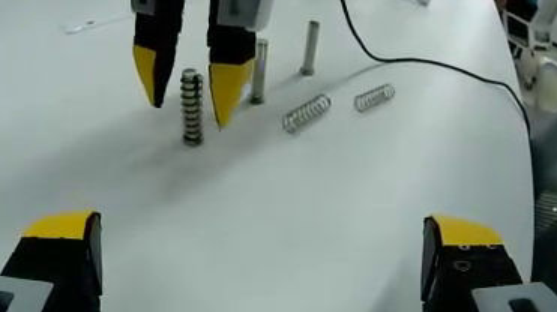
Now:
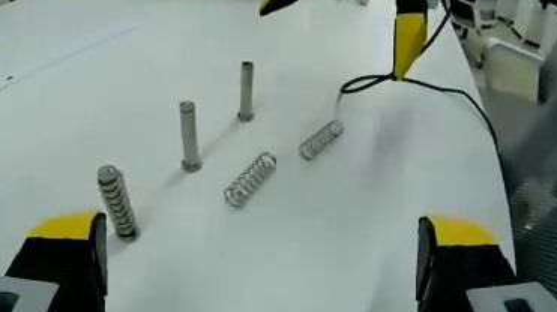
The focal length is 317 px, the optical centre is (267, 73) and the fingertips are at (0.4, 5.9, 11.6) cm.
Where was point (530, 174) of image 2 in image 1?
out of view
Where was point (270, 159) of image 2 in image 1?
[327, 101]
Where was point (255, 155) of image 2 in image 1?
[313, 99]
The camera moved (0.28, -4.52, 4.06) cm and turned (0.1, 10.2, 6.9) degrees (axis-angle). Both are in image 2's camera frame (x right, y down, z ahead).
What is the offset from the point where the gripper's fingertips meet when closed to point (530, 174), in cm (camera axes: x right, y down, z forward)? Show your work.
Match in image 1: out of view, so can't triangulate
Estimated depth ~ 21.1 cm
Right of the camera ~ 24.9 cm
Down from the camera ~ 9.6 cm
Offset = (right, down, depth) - fingertips = (24.9, 9.6, 21.1) - (0.4, 5.9, 11.6) = (24.5, 3.7, 9.5) cm
If I closed now, would that point be between the fingertips? no
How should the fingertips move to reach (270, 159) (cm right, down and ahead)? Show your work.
Match in image 1: (327, 101)
Lens distortion: small
Without the rotation = (327, 101) rotated by (-0.1, -10.2, -6.9) degrees = (273, 97)
Disparity in y = 97 - 159 = -62 px
Pixels from centre = 97 - 73 = 24 px
Depth = (focal length * move down - pixels from centre * move ahead) / disparity = (317 * (-4.52) - 24 * 4.06) / (-62) = (-1432.84 - 97.44) / (-62) = -1530.28 / (-62) = 24.7 cm
Right of the camera ~ 0.3 cm
Down from the camera ~ 6.9 cm
Offset = (right, down, depth) - fingertips = (0.3, 6.9, 24.7) - (0.4, 5.9, 11.6) = (-0.1, 1.0, 13.1) cm
If I closed now, would that point be between the fingertips? no
